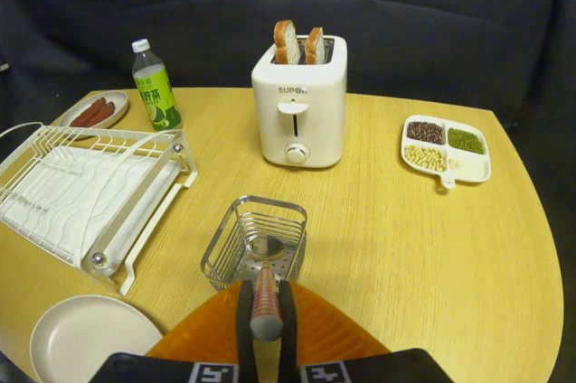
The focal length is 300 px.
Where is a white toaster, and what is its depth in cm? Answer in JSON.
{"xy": [299, 90], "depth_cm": 34.0}
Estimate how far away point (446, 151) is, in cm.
37.5
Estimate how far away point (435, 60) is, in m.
0.598
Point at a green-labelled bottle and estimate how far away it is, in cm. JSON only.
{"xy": [150, 75], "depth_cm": 46.5}
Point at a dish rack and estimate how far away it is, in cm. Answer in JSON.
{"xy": [82, 188], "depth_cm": 43.4}
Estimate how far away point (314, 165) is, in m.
0.416
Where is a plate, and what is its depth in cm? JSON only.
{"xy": [90, 328], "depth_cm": 23.9}
